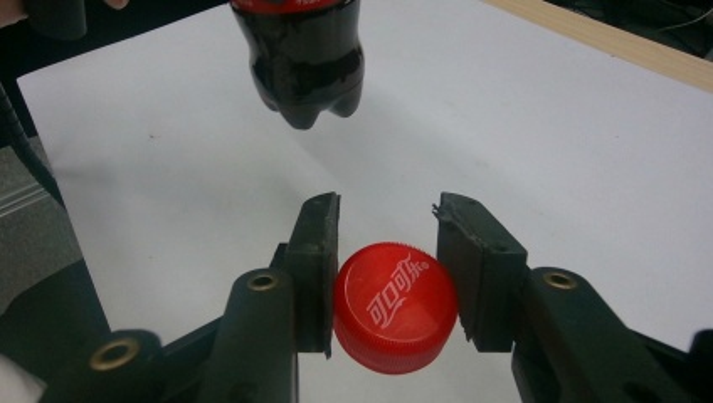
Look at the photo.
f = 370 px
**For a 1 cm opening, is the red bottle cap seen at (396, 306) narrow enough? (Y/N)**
N

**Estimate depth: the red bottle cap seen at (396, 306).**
8.0 cm

